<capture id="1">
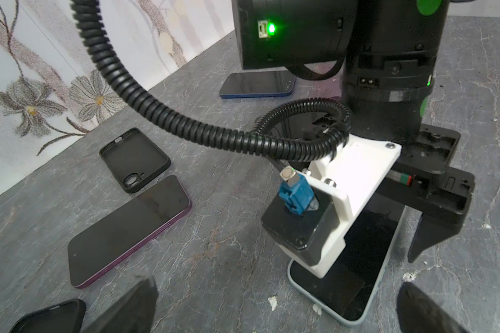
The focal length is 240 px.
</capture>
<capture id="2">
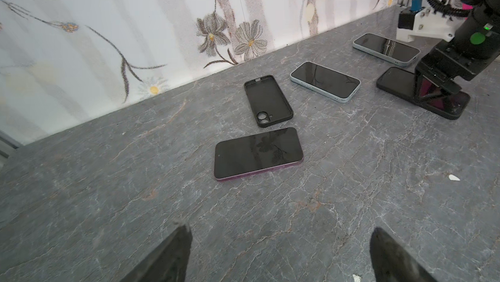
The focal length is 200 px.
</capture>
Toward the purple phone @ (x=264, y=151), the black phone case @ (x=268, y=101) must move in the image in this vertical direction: down.
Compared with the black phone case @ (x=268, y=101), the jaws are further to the right in the image.
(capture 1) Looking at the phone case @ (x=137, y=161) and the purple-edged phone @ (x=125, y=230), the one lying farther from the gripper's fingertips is the phone case.
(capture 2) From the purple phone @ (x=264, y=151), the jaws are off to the right as seen in the photo.
